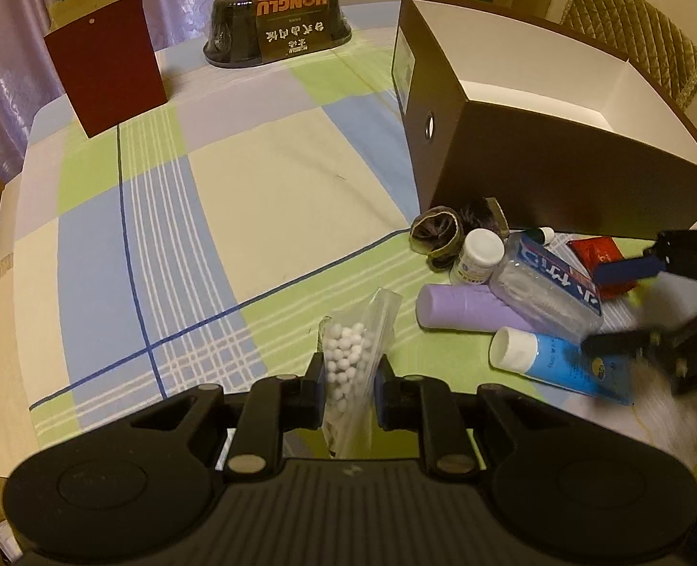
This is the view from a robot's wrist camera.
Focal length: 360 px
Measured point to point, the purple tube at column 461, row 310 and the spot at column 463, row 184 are 88 millimetres apart.
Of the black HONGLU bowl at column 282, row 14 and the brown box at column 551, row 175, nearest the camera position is the brown box.
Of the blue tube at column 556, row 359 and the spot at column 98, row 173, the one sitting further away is the spot at column 98, row 173.
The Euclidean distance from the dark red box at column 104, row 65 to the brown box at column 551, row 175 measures 426 millimetres.
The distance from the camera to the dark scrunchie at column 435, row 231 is 245 millimetres.
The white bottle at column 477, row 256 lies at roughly 214 millimetres from the camera.
